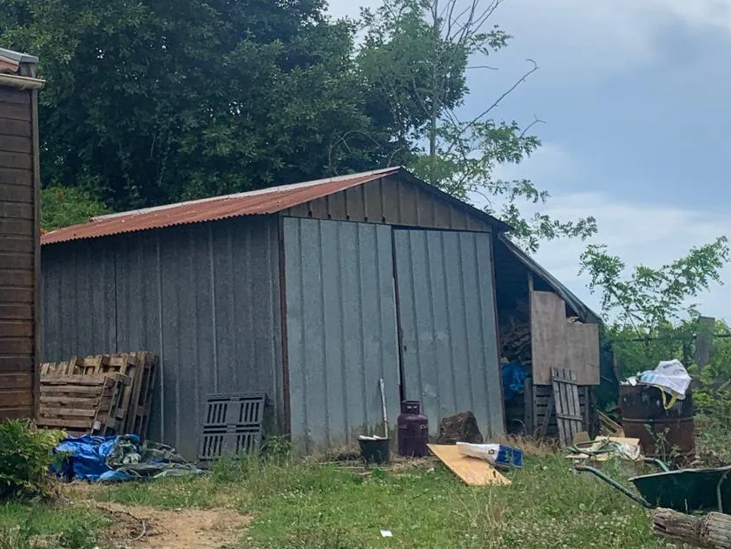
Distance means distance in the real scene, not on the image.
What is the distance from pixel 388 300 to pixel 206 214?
2642 mm

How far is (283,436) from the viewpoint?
15.1 meters

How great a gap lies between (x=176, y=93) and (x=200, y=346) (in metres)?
12.5

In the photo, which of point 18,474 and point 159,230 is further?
point 159,230

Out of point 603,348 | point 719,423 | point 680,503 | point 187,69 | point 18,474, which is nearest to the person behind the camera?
point 680,503

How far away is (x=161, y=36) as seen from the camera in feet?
90.4

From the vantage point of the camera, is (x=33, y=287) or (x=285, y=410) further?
(x=285, y=410)

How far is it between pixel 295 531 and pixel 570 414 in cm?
857

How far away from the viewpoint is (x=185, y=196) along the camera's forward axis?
1077 inches

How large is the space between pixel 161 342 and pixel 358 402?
2.80 meters

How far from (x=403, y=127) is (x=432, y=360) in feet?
43.1

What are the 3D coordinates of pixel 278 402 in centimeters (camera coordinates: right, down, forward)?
(-106, 154, 1528)

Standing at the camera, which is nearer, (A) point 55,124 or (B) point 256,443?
(B) point 256,443

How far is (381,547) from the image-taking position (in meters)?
10.00

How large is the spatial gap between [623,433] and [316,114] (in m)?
13.6

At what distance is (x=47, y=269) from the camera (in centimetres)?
1864

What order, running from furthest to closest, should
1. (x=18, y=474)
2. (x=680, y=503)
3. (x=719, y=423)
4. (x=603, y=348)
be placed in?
(x=603, y=348)
(x=719, y=423)
(x=18, y=474)
(x=680, y=503)

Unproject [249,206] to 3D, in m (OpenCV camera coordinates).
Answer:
(-1.47, -0.86, 15.87)

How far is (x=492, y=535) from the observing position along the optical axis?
975 cm

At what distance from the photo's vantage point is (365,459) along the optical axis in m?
15.2

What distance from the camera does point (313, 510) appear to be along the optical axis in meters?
11.8

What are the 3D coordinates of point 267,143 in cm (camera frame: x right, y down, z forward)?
(-215, -288, 2755)

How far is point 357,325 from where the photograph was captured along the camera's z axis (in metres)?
16.2
